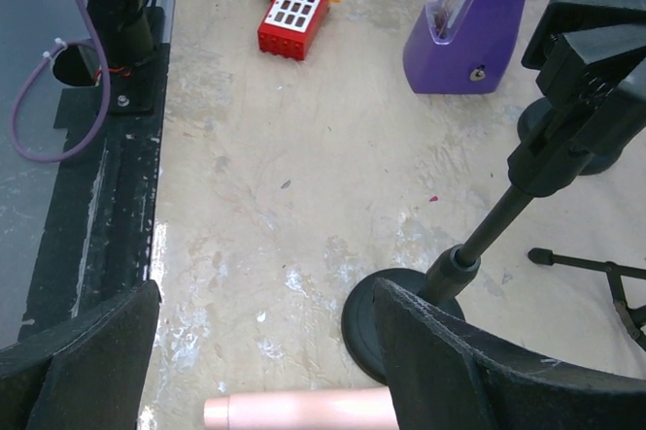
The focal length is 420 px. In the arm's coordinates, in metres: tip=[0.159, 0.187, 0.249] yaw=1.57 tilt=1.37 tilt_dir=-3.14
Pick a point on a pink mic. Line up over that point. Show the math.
Pink mic: pixel (305, 411)
Spot straight below the gripper: (270, 415)
Error right in the image ~ 0.027 m
Error up in the image ~ 0.002 m
Image right, in the arm's axes = (cos(yaw), sin(yaw)) = (cos(1.57), sin(1.57)) = (0.001, 1.000)
Image up, in the arm's axes = (-sin(yaw), cos(yaw)) = (-1.000, 0.001)
Move = error right * image right + error up * image up = 0.027 * (0.001, 1.000) + 0.002 * (-1.000, 0.001) = (-0.002, 0.027) m
Goal = tip + move = (0.159, 0.187) + (-0.002, 0.027) = (0.157, 0.214) m
Length of the move = sqrt((-0.002)**2 + 0.027**2) = 0.027 m
Lined up before moving (within 0.02 m)? 0.027 >= 0.02, so no
